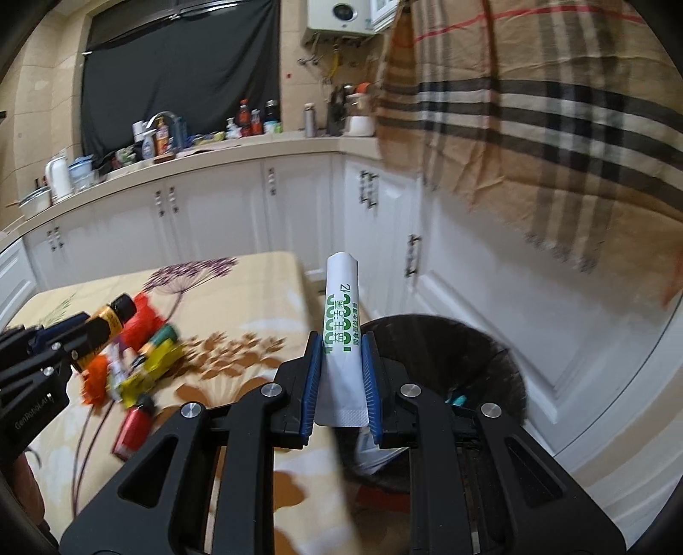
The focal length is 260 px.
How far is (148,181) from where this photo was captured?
33.87 inches

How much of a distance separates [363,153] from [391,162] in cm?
33.8

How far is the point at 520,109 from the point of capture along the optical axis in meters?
0.227

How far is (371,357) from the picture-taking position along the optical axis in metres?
0.100

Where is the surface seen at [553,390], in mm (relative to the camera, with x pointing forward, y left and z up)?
(291, -341, -187)

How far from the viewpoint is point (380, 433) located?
0.211 ft

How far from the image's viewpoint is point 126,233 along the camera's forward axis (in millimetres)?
919

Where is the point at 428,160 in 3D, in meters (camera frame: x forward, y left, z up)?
(0.453, -0.165, 0.219)

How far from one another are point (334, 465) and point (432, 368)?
11.96 inches

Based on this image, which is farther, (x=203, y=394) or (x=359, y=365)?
(x=203, y=394)

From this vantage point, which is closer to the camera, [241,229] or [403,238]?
[403,238]

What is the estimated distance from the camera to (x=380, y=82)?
44.7 centimetres

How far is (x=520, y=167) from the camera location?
0.868 ft

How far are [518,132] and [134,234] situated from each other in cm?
138.9

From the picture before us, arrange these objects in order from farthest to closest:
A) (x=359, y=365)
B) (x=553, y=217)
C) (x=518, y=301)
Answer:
(x=518, y=301) > (x=553, y=217) > (x=359, y=365)

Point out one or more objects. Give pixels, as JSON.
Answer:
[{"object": "dark cloth", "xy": [183, 73]}, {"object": "big tan checked cloth", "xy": [555, 120]}]

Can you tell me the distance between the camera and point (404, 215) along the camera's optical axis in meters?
0.694

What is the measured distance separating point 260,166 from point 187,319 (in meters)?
0.894
